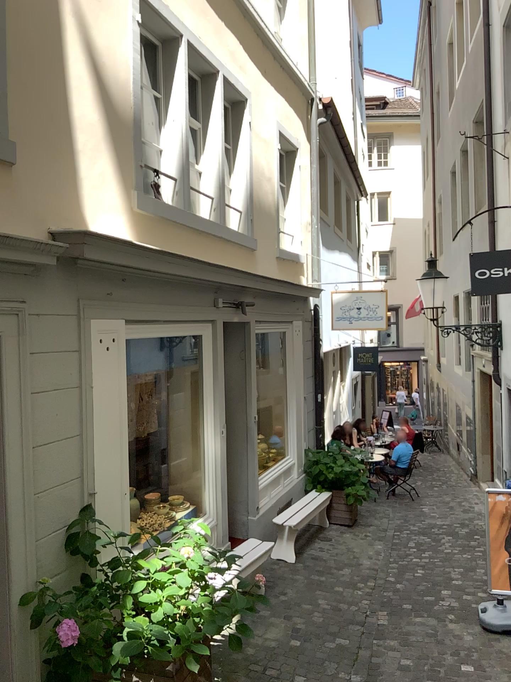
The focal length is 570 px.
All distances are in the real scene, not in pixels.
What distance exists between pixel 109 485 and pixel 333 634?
224 centimetres

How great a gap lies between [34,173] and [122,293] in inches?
43.1

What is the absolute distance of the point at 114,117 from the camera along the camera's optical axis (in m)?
4.05

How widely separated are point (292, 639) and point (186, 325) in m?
2.69

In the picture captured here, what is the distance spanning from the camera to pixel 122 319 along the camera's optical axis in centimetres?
411

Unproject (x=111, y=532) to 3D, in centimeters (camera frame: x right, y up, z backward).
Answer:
(-92, -123, -361)

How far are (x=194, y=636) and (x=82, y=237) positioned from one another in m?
2.37

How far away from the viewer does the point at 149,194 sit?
4.47m

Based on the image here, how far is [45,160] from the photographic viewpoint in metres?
3.33

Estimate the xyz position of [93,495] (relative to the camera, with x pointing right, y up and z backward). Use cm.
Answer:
(-108, -104, -376)

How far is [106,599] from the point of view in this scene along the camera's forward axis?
3.21 m

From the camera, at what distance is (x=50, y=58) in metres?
3.38

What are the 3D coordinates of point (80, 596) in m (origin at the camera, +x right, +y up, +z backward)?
(-1.01, -1.47, -3.23)

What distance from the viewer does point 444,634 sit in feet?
15.1

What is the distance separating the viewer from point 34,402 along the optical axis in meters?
3.23

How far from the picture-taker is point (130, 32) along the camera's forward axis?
4.22 metres

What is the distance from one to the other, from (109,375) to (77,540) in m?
1.09
